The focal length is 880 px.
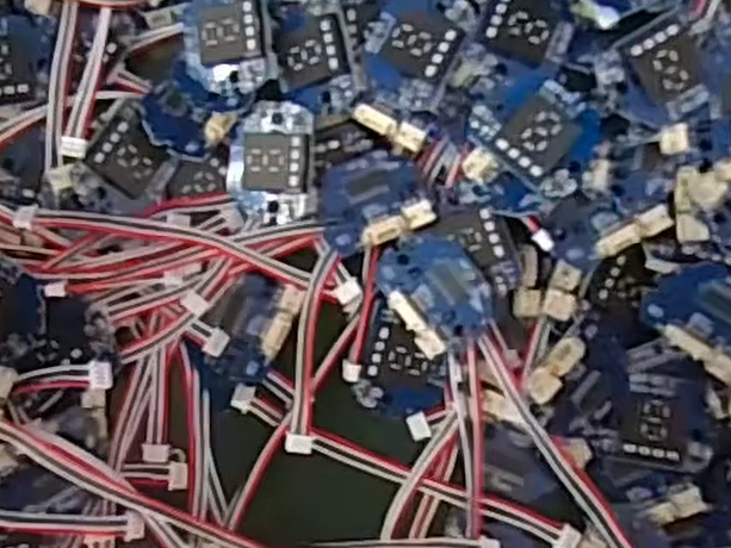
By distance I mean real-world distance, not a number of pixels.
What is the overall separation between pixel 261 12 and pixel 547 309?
0.331 ft

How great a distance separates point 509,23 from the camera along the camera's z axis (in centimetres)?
20.3

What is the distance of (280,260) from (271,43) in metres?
0.054

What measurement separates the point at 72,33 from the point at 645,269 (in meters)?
0.153

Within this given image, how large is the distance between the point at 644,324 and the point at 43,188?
151 millimetres

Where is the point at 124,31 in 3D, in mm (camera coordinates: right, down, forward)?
(-61, -62, 216)

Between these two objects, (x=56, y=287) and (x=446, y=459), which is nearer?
(x=56, y=287)

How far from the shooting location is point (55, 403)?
0.693 ft

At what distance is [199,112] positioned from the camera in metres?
0.213

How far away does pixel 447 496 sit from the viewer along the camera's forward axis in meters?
0.224

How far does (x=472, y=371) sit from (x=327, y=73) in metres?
0.081

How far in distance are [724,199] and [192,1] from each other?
0.136 meters

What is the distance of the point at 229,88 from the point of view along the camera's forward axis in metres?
0.212

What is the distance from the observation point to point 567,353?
0.699 feet

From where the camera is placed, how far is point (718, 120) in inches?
8.19

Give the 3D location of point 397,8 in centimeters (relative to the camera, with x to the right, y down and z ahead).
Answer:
(0.8, -6.4, 20.8)

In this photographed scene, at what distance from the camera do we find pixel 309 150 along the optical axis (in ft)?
0.696

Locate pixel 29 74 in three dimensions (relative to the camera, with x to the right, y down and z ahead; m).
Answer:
(-0.082, -0.049, 0.206)

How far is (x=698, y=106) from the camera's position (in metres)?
0.206
